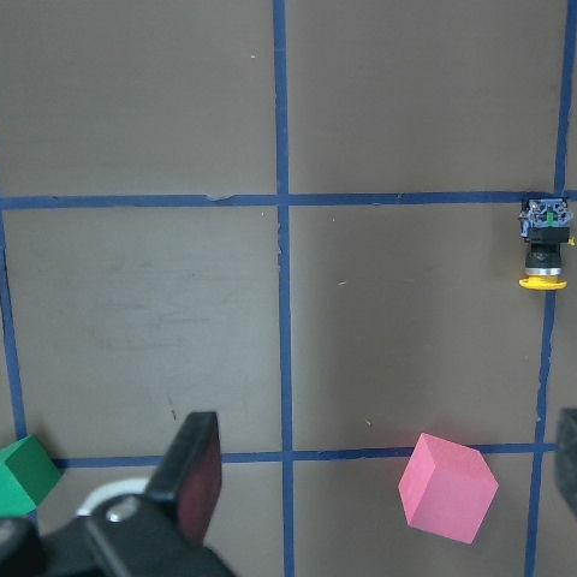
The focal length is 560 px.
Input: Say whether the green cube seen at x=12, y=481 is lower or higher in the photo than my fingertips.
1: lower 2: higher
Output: 1
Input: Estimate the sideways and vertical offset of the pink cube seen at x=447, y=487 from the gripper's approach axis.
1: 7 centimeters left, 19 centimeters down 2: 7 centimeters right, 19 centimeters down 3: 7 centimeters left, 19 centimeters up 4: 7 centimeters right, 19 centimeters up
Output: 2
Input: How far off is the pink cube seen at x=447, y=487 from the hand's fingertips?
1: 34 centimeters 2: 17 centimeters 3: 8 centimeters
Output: 1
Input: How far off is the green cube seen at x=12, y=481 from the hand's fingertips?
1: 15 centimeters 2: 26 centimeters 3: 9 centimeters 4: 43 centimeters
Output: 4
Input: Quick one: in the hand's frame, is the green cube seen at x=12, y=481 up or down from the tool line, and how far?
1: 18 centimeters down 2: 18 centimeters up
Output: 1
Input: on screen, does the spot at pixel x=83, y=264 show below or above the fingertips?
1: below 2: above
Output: 2
